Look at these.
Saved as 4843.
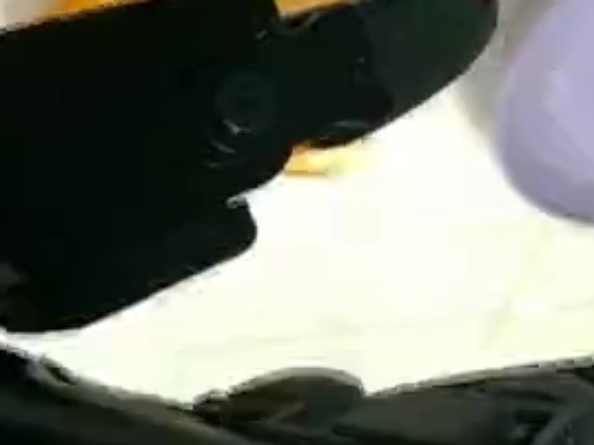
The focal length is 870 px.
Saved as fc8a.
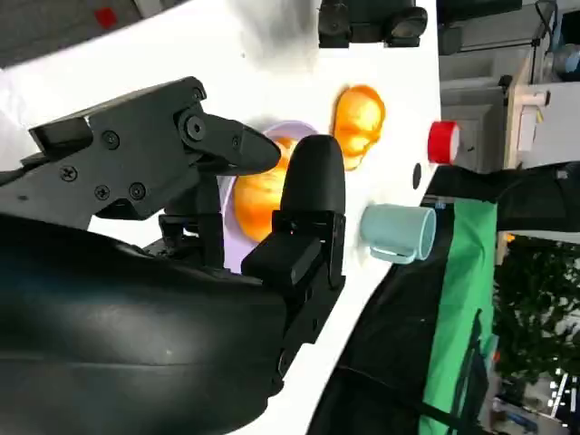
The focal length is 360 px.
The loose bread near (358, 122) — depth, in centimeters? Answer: 42.5 cm.
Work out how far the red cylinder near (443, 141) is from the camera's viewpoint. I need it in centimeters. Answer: 77.2 cm.
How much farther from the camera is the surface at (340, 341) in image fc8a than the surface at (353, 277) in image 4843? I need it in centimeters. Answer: 14.6 cm.
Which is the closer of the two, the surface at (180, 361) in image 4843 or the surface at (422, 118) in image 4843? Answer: The surface at (422, 118) in image 4843.
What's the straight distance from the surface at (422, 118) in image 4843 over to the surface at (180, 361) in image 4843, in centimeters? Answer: 21.9 cm.
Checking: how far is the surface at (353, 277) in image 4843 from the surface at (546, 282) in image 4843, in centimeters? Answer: 10.9 cm.
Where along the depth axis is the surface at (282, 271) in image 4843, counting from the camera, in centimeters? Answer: 40.0 cm.
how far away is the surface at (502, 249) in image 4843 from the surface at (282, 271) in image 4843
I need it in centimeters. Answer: 10.5 cm.
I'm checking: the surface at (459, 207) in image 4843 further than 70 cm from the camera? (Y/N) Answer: N.
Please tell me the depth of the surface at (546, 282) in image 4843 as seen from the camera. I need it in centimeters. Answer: 44.7 cm.
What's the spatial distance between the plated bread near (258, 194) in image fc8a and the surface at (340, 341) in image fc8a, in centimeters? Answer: 35.7 cm.
